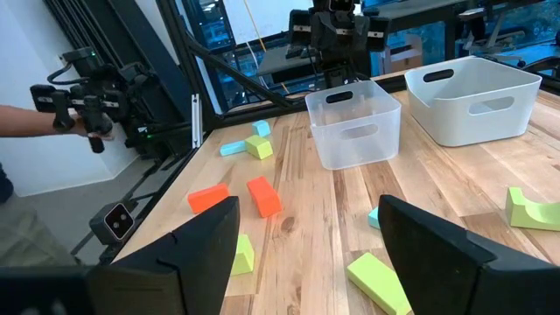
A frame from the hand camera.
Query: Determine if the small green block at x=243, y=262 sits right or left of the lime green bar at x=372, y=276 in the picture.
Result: Left.
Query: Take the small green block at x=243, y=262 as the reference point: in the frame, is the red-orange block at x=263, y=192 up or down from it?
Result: Up.
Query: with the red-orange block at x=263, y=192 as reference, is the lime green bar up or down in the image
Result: Down.
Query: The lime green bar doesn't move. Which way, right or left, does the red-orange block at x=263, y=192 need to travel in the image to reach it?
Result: Right.
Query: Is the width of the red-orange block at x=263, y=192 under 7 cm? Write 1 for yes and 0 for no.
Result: 1
